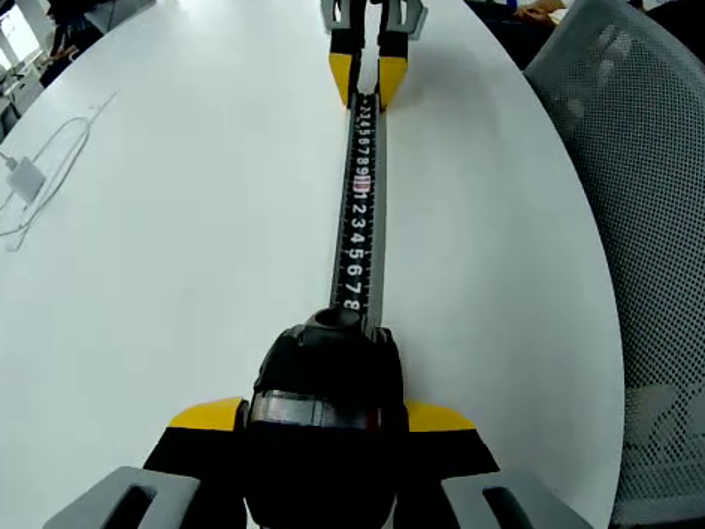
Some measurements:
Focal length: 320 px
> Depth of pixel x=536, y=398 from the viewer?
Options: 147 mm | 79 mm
147 mm
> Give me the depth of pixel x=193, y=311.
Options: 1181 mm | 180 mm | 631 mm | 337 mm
180 mm
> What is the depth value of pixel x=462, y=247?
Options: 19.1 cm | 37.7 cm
19.1 cm
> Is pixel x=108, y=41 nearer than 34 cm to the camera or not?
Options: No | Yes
No
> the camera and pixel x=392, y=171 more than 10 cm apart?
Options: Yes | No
Yes
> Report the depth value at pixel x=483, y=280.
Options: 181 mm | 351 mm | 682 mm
181 mm
